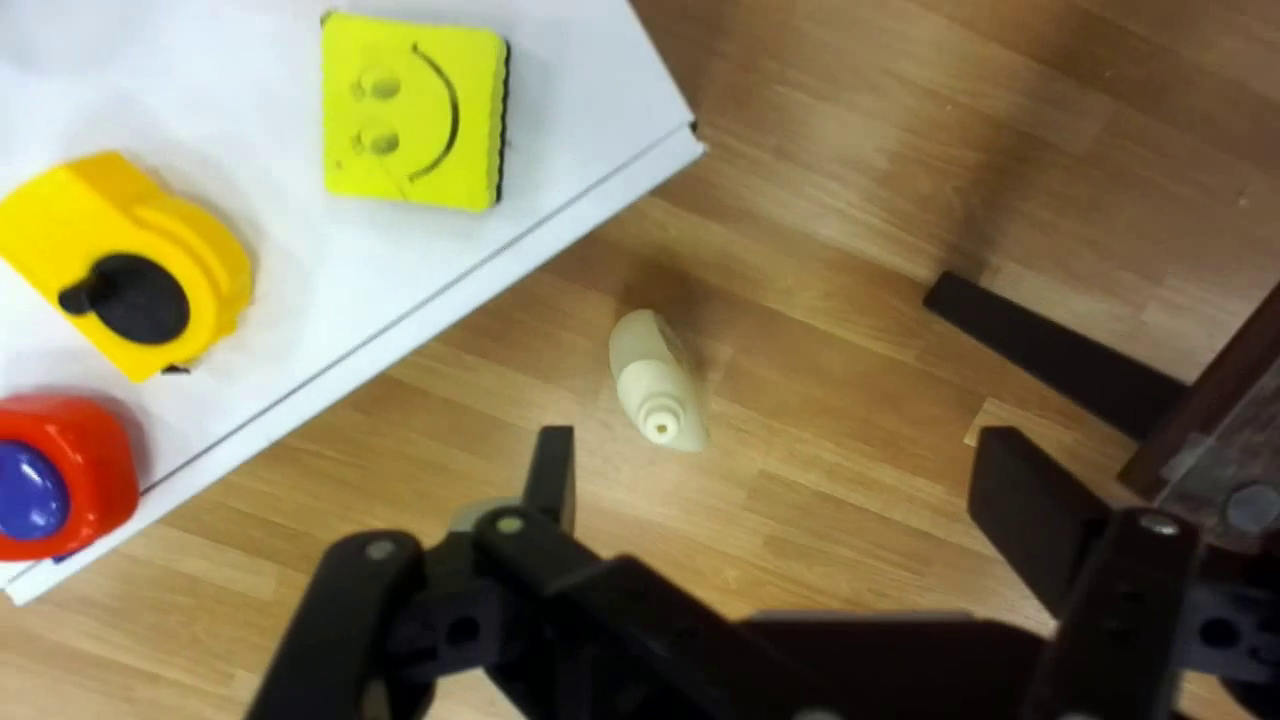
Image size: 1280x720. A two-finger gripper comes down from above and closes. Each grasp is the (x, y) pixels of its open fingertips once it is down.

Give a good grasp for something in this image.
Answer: [[634, 436], [691, 354]]

